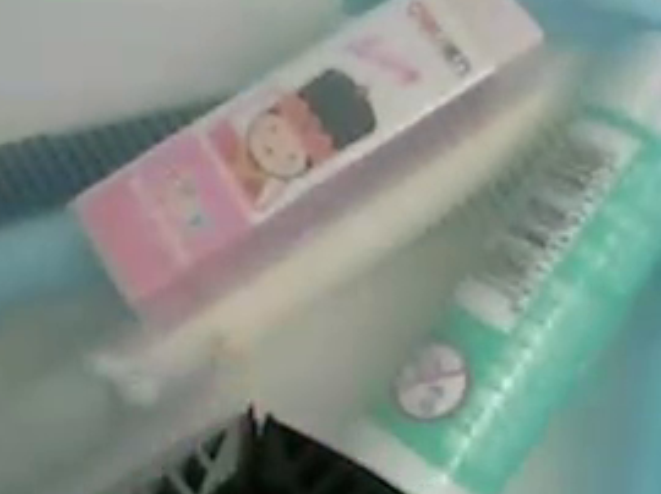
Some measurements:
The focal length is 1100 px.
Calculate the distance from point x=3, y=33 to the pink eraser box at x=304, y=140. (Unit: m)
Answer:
That's roughly 0.058m.
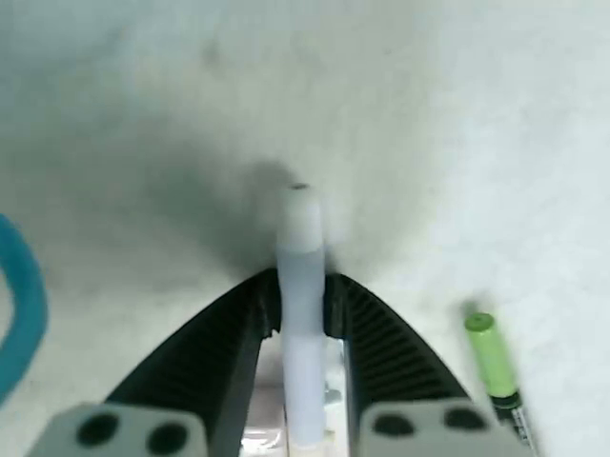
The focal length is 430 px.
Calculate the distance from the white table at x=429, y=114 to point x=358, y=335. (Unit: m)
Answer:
That's roughly 0.059m.
